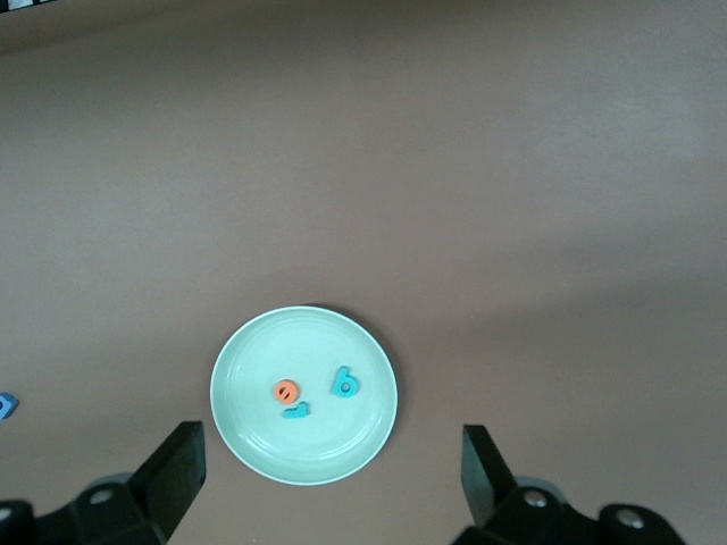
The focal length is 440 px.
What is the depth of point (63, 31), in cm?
45.1
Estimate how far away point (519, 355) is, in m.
0.48
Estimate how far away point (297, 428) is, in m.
0.49
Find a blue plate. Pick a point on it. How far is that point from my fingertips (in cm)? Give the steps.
Where the fingertips would meet: pixel (337, 434), depth ≈ 16.4 cm
Blue plate: pixel (316, 439), depth ≈ 49.3 cm
Ahead = object depth - fingertip depth = 49.3 - 16.4 = 32.9 cm
Right of the fingertips ≈ -4.5 cm
Down from the fingertips ≈ 12.7 cm
Straight-line distance = sqrt(ahead^2 + right^2 + down^2) = sqrt(32.9^2 + (-4.5)^2 + 12.7^2) = 35.6 cm
